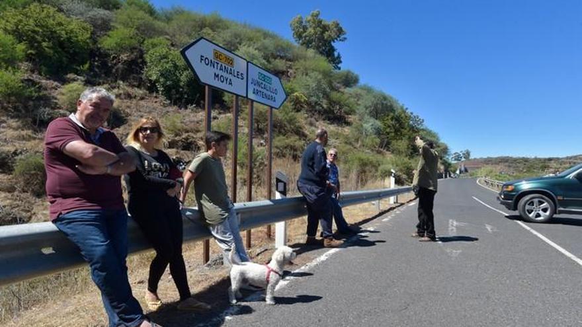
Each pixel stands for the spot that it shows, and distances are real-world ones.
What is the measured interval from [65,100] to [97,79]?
316 inches

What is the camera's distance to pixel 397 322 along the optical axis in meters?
3.79

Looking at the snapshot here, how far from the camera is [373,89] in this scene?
202 ft

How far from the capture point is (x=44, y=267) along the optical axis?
3115mm

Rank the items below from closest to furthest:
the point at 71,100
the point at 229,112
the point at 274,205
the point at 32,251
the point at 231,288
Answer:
the point at 32,251, the point at 231,288, the point at 274,205, the point at 71,100, the point at 229,112

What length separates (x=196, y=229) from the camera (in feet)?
15.8

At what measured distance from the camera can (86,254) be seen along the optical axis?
2.97m

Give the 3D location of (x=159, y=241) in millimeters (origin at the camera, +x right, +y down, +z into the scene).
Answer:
(-1184, 704, 3826)

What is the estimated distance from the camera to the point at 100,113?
314cm

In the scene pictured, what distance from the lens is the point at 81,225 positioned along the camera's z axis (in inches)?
116

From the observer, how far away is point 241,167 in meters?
19.4

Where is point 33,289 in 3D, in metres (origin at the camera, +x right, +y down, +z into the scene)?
(-3.33, 1.62, 5.48)

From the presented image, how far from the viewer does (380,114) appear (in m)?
55.7

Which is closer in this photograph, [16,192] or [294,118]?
[16,192]

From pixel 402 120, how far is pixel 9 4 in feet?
135

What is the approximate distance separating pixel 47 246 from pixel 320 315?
7.74 ft

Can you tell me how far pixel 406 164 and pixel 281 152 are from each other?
57.9 feet

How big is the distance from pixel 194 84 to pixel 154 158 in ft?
96.7

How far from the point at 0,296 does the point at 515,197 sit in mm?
11877

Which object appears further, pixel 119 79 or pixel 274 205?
pixel 119 79

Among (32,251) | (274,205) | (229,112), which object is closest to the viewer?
(32,251)

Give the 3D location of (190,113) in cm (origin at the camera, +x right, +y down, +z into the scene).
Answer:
(-699, -351, 2961)

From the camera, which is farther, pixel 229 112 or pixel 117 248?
pixel 229 112
